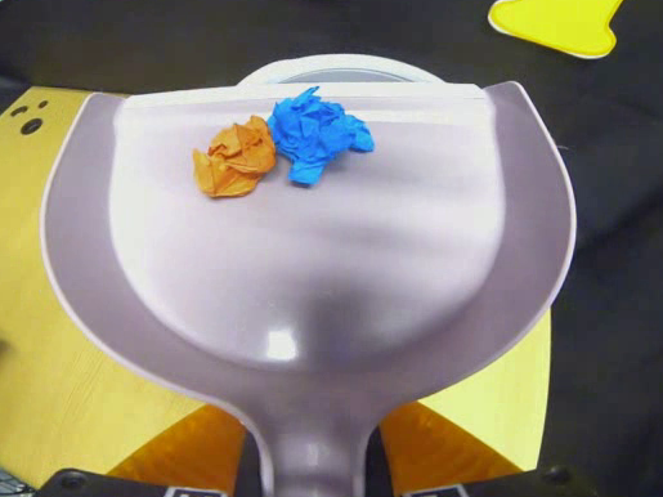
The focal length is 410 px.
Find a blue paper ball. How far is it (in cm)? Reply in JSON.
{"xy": [321, 133], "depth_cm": 16.6}
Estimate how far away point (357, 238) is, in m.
0.162
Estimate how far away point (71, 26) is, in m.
0.412
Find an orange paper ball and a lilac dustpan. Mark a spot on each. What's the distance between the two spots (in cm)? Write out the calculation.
Orange paper ball: pixel (233, 160), depth ≈ 17.0 cm
Lilac dustpan: pixel (310, 250), depth ≈ 16.2 cm
Difference across the image ≈ 5.3 cm
Depth difference = 17.0 − 16.2 = 0.8 cm
Total distance = √(difference across the image² + depth difference²) = √(5.3² + 0.8²) = 5.4 cm
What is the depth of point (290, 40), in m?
0.395
